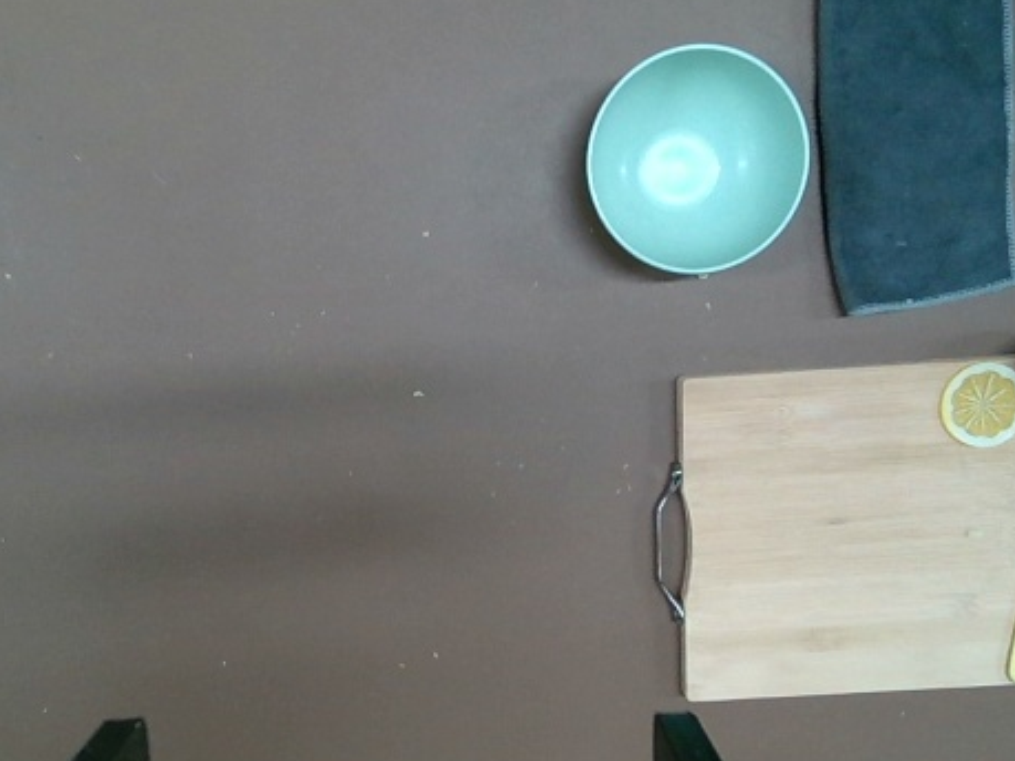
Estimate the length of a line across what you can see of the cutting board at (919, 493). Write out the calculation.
Physical span ≈ 23.5 cm
Edges: (913, 365), (929, 686)
Span in pixels = √((929 - 913)² + (686 - 365)²) = 321 px
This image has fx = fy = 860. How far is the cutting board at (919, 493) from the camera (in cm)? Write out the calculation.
Depth = focal length · physical span / span in pixels = 860 · 23.5 / 321 = 63.0 cm
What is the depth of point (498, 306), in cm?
58.1
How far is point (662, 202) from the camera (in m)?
0.56
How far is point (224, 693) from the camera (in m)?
0.64
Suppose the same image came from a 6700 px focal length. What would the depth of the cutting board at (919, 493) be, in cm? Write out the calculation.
Depth = focal length · physical span / span in pixels = 6700 · 23.5 / 321 = 490.5 cm
